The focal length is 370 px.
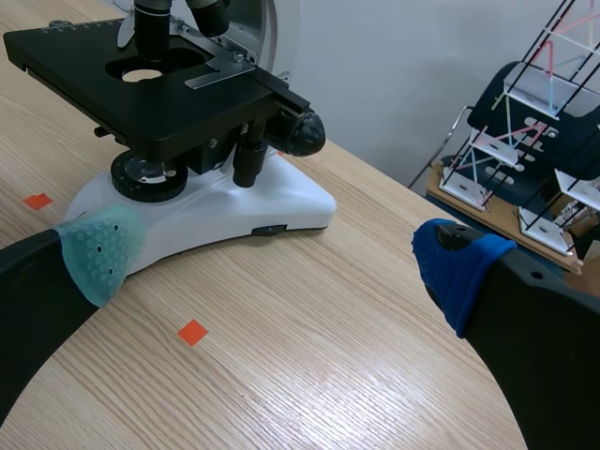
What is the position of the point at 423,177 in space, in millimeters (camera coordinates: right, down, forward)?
(465, -180, 1454)

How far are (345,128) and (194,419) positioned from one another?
1.297 meters

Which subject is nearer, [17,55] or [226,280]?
[17,55]

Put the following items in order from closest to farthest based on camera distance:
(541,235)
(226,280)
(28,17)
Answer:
(226,280) < (28,17) < (541,235)

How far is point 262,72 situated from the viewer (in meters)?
0.296

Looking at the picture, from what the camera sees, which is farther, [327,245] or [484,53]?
[484,53]

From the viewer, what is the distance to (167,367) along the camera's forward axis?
30.0cm

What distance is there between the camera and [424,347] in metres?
0.391

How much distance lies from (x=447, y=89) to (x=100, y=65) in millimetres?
1238

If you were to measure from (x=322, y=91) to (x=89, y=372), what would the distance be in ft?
4.137

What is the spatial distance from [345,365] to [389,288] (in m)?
0.120

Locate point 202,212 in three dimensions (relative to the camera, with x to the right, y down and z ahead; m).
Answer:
(-0.097, -0.010, 0.347)

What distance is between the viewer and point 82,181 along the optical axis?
40.4 cm

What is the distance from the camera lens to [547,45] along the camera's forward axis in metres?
0.921

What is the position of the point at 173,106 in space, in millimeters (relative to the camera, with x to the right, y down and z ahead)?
(-84, -74, 231)

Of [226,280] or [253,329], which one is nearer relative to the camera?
[253,329]

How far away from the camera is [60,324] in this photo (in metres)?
0.089

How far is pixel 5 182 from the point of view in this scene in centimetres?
37.3

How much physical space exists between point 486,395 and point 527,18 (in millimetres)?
1133

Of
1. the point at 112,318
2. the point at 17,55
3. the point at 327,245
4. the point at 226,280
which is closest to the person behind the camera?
the point at 17,55

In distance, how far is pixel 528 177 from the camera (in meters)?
1.254

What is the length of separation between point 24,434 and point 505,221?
4.352 feet

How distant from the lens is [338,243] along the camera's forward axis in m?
0.461
